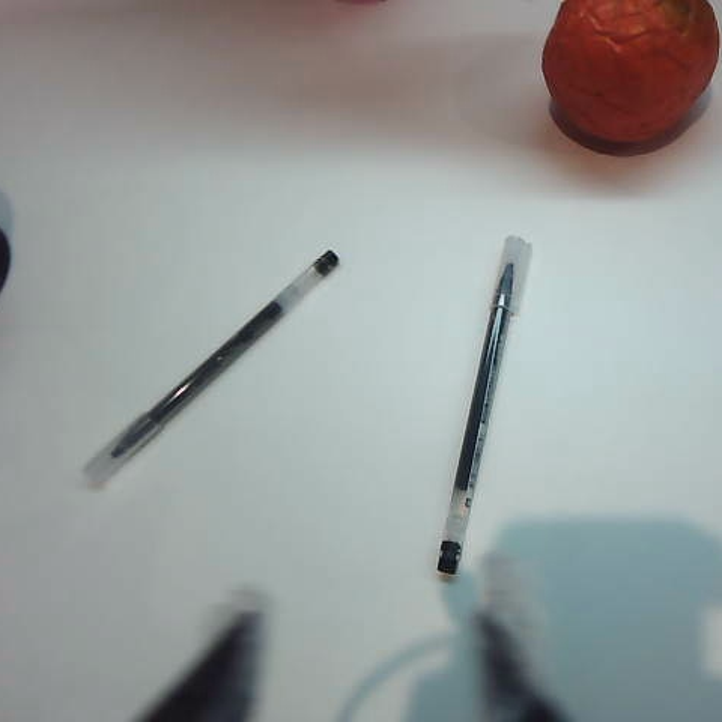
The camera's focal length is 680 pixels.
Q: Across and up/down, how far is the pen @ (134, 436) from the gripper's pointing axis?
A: Move 13.2 centimeters to the left and 11.3 centimeters down.
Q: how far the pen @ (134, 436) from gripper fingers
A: Distance is 25.4 centimeters.
